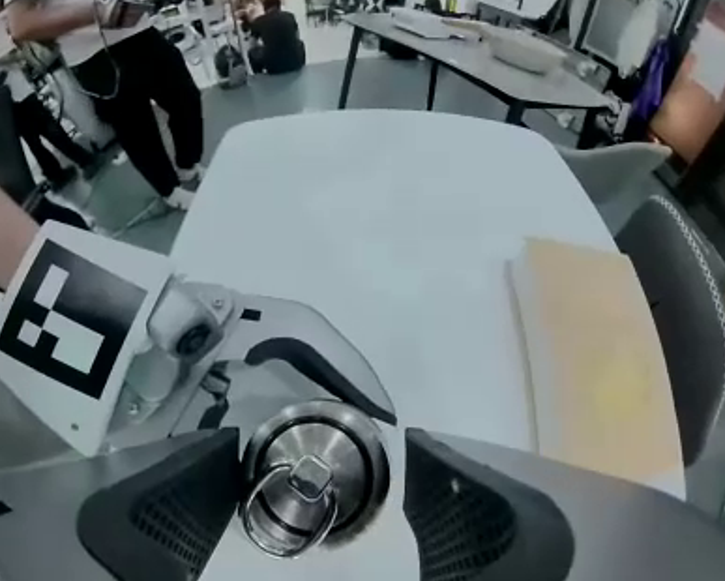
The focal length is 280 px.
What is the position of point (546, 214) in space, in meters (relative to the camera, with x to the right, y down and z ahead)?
(0.244, -0.099, 0.346)

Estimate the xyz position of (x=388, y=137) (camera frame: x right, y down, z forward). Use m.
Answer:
(0.045, -0.233, 0.409)

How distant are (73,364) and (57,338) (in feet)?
0.039

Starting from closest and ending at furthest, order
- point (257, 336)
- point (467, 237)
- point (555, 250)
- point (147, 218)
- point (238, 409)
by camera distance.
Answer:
point (257, 336) < point (238, 409) < point (555, 250) < point (467, 237) < point (147, 218)

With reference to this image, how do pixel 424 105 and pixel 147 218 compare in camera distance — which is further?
pixel 424 105

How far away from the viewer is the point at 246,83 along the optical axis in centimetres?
221.1

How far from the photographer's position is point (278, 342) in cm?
13.7

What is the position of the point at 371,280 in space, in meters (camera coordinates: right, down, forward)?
(0.009, -0.010, 0.276)

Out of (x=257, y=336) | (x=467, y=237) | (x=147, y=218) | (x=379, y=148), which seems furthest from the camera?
(x=147, y=218)

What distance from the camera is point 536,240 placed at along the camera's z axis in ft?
0.868

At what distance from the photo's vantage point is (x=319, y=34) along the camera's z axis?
239.5 centimetres

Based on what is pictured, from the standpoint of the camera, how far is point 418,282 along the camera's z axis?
279mm

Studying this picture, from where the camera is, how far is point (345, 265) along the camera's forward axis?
28.4cm

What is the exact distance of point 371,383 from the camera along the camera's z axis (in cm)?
14.8

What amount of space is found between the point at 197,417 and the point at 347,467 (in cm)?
7.4

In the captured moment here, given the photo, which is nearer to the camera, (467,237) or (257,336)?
(257,336)

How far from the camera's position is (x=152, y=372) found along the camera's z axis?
0.318 ft

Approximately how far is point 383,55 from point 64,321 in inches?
144.13

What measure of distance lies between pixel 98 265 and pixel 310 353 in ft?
0.344

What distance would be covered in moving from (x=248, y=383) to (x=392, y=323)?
0.449ft

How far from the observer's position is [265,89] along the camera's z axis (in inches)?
83.37

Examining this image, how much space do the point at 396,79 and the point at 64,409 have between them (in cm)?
299.5

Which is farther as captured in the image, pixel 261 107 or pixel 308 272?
pixel 261 107
